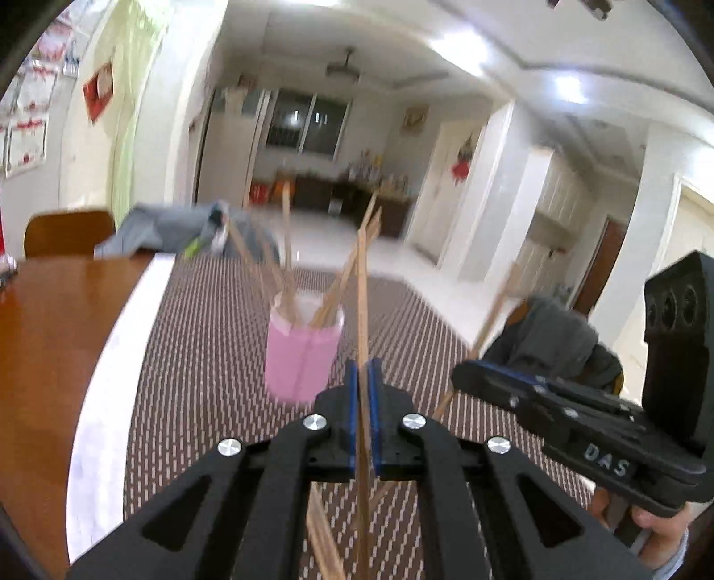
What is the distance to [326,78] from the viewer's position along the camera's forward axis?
349.3 cm

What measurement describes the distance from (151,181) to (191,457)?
2162 millimetres

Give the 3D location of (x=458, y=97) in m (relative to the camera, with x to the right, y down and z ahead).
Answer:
(1.388, -2.810, 2.886)

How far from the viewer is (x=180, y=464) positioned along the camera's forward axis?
186 mm

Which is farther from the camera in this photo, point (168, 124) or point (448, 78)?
point (448, 78)

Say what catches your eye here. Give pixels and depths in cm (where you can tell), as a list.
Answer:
- worktop [53, 334]
- single wooden chopstick [362, 312]: 13.8 cm
- pink cup [303, 356]: 26.7 cm
- brown dotted cloth [201, 356]: 31.8 cm

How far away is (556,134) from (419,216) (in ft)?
8.002

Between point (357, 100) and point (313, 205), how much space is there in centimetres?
208.3

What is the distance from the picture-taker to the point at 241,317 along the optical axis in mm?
417

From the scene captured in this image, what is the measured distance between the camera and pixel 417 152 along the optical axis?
369.6 cm

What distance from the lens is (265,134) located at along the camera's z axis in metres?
3.749

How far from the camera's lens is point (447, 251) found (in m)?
3.208

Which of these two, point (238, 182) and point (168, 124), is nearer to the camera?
point (168, 124)

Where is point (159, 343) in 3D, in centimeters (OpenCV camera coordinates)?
(-27.8, 6.3, 30.6)

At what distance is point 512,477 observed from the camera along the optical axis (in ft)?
0.167

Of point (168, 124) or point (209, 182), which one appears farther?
point (209, 182)

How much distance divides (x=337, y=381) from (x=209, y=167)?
3.469m

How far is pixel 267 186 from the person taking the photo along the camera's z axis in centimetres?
404.6
